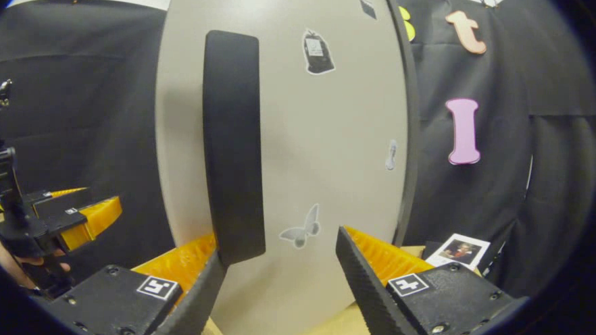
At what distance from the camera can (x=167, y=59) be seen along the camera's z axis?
0.089 meters

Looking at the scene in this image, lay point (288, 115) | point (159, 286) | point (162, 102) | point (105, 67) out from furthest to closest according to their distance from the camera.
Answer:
point (105, 67) > point (288, 115) > point (162, 102) > point (159, 286)

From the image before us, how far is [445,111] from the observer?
66.8 centimetres

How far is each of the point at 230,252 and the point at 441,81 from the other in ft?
3.028

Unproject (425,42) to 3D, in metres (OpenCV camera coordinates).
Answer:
(0.554, -0.565, 0.633)

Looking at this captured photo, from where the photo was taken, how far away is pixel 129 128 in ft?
2.023

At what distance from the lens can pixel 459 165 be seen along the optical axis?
67.5 cm

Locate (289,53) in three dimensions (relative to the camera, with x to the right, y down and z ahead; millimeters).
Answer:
(-5, -100, 145)

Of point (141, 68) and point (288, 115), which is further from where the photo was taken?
point (141, 68)

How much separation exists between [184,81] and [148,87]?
2.638ft

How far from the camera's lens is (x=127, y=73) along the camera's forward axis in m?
0.608

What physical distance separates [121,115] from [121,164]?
0.224 metres

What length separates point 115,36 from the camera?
0.563m

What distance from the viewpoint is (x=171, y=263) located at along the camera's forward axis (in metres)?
0.092

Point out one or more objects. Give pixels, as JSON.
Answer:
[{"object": "photo card", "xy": [459, 251]}]

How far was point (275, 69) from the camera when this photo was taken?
140 millimetres

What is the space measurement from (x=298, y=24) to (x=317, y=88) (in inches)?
2.66

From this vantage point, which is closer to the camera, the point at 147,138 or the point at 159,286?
the point at 159,286
